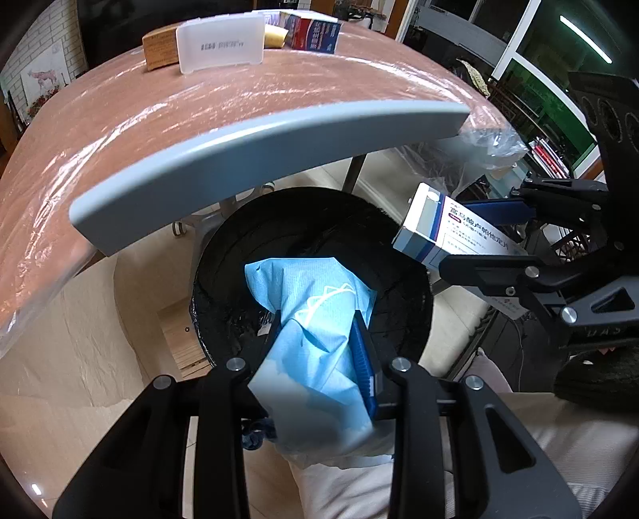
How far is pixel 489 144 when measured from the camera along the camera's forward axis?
0.227 m

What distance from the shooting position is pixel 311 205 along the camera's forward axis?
25.5 cm

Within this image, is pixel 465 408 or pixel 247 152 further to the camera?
pixel 247 152

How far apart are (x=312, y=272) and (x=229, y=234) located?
142mm

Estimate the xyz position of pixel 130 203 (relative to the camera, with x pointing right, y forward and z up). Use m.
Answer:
(-0.076, 0.077, 0.023)

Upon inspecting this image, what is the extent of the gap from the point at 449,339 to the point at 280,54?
1084 mm

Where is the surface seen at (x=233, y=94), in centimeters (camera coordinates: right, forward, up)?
(-5.6, 13.1, 11.3)

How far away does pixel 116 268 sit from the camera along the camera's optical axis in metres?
0.730

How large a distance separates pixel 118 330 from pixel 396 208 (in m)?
1.282

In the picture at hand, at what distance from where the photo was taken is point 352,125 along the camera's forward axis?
0.114 metres

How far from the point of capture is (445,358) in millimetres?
859

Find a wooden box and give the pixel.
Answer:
(160, 48)

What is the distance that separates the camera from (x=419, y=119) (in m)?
0.135

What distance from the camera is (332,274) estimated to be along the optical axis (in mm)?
108

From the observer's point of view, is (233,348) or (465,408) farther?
(233,348)

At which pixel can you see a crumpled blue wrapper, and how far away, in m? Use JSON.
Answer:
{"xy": [316, 319], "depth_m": 0.091}

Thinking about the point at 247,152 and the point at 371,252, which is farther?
the point at 371,252

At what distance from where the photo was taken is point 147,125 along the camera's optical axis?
4.28 inches

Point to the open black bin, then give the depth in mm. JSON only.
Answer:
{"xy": [224, 248], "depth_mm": 218}

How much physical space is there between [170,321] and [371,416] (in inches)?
17.15
